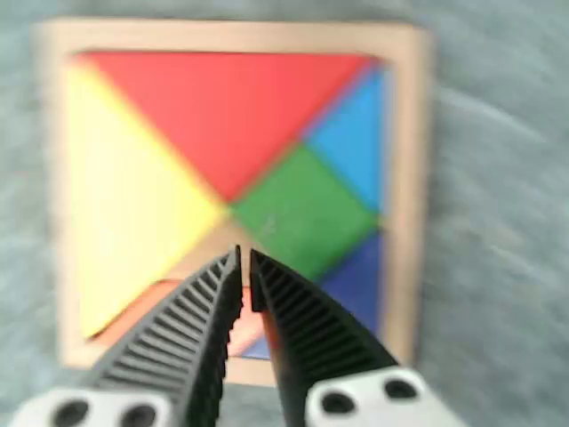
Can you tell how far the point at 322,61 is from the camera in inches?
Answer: 4.9 inches
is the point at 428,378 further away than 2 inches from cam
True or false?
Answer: true
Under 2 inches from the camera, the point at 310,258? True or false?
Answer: false
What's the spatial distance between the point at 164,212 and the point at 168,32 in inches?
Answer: 2.2 inches
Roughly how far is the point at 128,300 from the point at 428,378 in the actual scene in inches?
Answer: 4.2 inches
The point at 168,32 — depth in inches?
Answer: 5.0 inches
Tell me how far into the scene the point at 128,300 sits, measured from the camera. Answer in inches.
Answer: 5.4 inches
